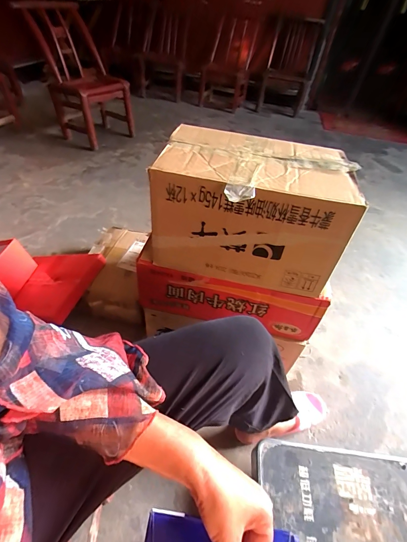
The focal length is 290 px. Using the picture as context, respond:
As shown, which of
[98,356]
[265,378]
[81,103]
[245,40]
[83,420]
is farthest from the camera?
[245,40]

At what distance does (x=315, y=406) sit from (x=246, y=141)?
0.643m

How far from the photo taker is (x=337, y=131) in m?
2.160

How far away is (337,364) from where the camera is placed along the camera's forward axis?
2.751ft

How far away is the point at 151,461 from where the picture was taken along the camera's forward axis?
0.277 m

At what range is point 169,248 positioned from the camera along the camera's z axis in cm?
54.8

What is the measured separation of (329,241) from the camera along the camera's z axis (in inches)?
18.25

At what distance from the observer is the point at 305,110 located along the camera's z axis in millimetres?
2272

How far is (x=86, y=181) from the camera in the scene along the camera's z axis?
1.481m

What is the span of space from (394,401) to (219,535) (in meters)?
0.725

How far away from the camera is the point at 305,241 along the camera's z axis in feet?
1.553

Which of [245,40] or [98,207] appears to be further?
[245,40]

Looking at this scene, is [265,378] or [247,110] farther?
[247,110]

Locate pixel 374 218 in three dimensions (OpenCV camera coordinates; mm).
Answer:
(776, -240, 1327)

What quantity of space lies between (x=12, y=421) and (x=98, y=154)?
167.8 centimetres

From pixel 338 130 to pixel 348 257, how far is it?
1.498 m

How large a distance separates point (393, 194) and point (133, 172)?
1374mm

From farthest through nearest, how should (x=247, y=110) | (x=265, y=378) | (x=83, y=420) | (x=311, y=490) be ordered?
(x=247, y=110) > (x=311, y=490) > (x=265, y=378) > (x=83, y=420)

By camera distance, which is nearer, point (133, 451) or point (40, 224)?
point (133, 451)

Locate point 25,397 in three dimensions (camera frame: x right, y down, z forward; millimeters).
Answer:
(-151, 107, 247)

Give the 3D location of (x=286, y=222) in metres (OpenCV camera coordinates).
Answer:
(0.130, -0.075, 0.458)

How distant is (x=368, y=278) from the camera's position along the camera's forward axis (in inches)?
43.89

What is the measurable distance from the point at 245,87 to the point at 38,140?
5.138 ft
